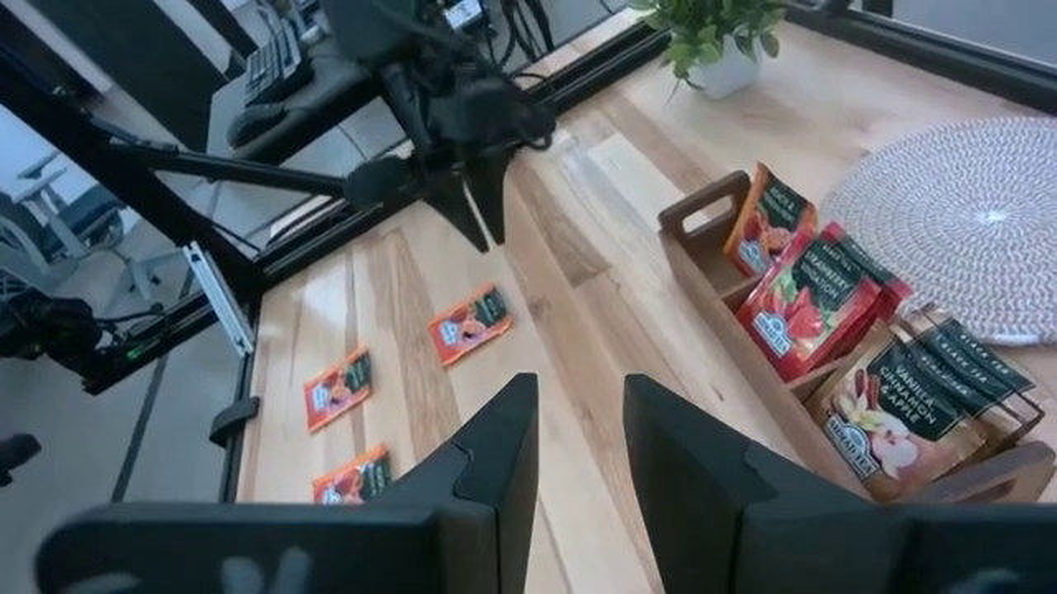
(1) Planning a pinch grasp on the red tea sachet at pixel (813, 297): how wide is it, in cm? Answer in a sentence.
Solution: Width-wise, the red tea sachet at pixel (813, 297) comes in at 6.8 centimetres.
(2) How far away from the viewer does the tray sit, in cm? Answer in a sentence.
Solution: The tray lies at roughly 21.8 centimetres from the camera.
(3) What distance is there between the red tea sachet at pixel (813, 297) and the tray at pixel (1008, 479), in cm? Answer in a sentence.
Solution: From the red tea sachet at pixel (813, 297) to the tray at pixel (1008, 479) it is 11.6 centimetres.
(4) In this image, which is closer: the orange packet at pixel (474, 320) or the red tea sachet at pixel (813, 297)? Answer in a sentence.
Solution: Comparing the orange packet at pixel (474, 320) and the red tea sachet at pixel (813, 297), the smaller distance from the camera belongs to the red tea sachet.
